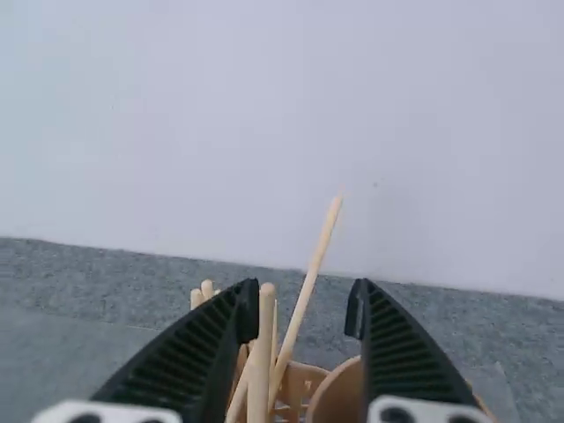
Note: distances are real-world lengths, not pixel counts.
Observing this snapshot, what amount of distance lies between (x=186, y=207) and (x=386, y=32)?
27.6 centimetres

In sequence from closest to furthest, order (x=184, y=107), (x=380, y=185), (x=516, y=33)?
(x=516, y=33), (x=184, y=107), (x=380, y=185)

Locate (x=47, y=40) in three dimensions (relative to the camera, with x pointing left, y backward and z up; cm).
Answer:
(21.5, -35.1, 15.1)

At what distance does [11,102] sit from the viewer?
389 mm

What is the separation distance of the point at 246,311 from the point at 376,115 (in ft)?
1.003

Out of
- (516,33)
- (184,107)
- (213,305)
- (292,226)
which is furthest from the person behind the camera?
(292,226)

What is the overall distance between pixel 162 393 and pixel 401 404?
47 mm

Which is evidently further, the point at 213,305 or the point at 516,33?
the point at 516,33

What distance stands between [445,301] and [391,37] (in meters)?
0.307

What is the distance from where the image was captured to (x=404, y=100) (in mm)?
368

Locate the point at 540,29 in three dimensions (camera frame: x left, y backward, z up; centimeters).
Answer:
(-20.5, -32.6, 15.0)

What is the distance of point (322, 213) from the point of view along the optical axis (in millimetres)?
451

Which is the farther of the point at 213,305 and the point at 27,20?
the point at 27,20

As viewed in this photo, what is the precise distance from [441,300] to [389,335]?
1.377ft

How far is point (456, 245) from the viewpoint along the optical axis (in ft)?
1.544

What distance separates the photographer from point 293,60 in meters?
0.351

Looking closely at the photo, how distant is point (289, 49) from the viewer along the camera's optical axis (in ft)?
1.134

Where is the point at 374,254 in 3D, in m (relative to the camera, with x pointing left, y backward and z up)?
(-0.103, -0.485, -0.052)

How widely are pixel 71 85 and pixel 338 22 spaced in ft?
0.830

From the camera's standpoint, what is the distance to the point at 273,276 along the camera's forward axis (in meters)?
0.468

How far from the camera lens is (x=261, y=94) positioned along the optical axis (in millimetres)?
372

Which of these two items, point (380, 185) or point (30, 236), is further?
point (30, 236)

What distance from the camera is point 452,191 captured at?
42.6 cm
